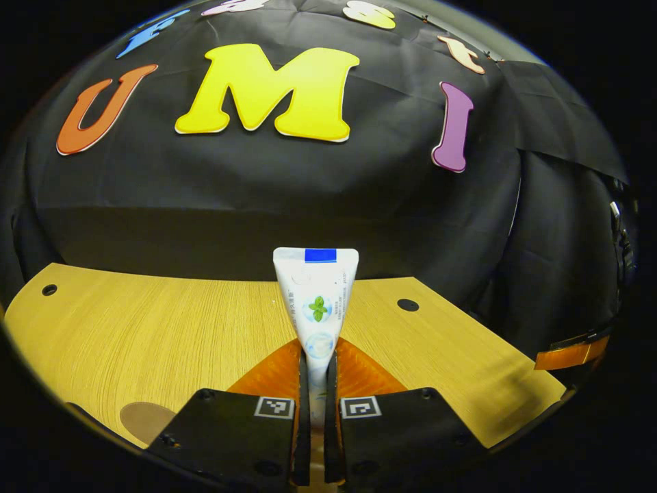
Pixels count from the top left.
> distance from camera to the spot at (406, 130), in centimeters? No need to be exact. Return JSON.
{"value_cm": 42}
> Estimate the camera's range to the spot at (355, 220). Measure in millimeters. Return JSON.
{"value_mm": 490}
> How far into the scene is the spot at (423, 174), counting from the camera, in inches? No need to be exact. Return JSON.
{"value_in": 19}
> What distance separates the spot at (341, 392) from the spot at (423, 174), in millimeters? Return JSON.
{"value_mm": 550}
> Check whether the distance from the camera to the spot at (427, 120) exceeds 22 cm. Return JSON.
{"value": true}
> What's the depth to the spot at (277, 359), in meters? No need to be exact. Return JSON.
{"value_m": 0.10}
